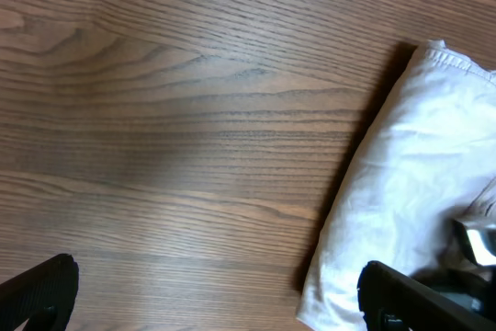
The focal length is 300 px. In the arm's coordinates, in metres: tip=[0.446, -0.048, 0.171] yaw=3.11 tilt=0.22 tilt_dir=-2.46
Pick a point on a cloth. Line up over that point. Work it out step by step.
Cloth: pixel (434, 152)
Where the gripper would land: (186, 142)
Error right in the picture ≈ 0.219 m
Error up in the picture ≈ -0.006 m
Picture right, in the arm's axes = (cos(yaw), sin(yaw)) = (cos(3.11), sin(3.11)) = (-1.000, 0.032)
Picture up, in the arm's axes = (-sin(yaw), cos(yaw)) = (-0.032, -1.000)
Move = error right × picture right + error up × picture up = 0.219 × (-1.000, 0.032) + (-0.006) × (-0.032, -1.000) = (-0.219, 0.013) m
Target = tip + move = (0.446, -0.048) + (-0.219, 0.013) = (0.227, -0.035) m
Length of the move = √((-0.219)² + 0.013²) = 0.219 m
Lined up already (within 0.02 m)? 0.219 ≥ 0.02, so no
